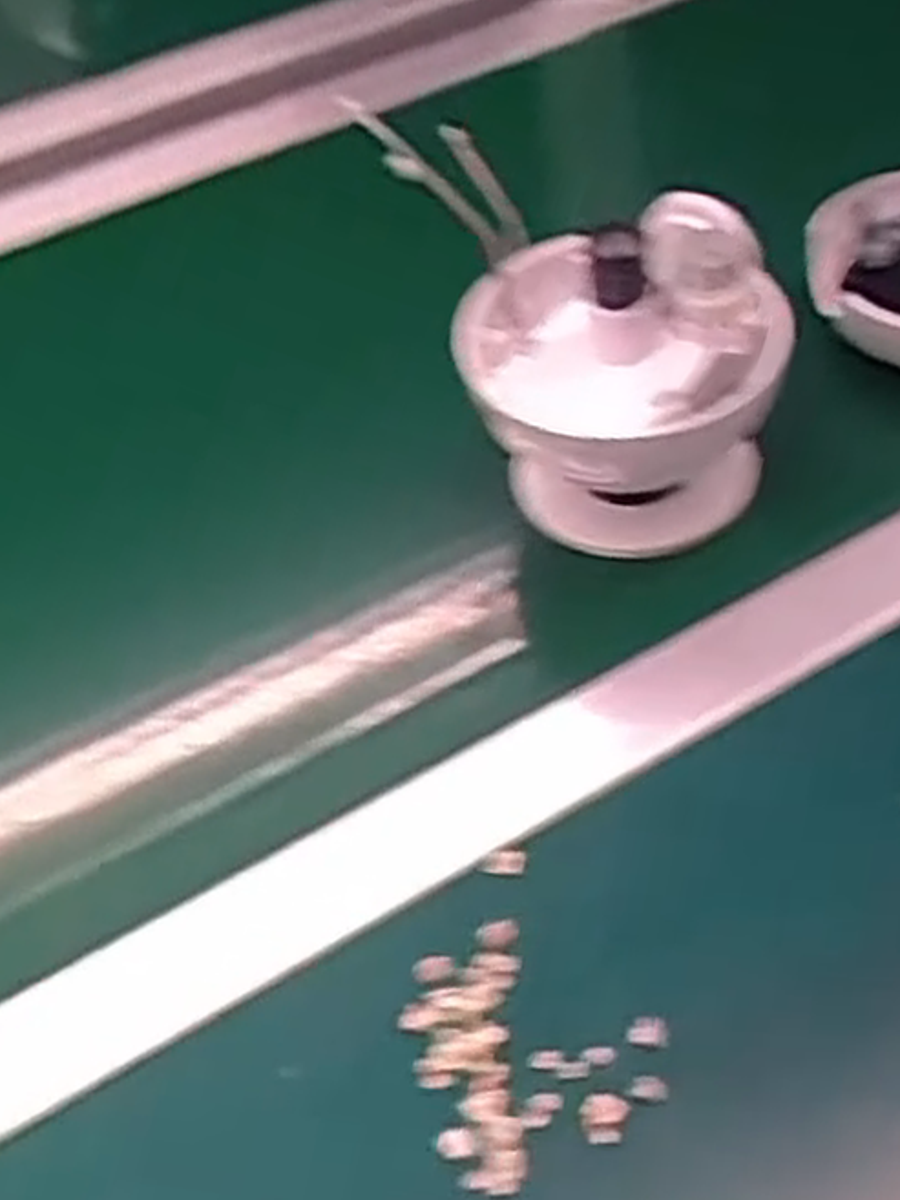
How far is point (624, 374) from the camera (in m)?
0.502
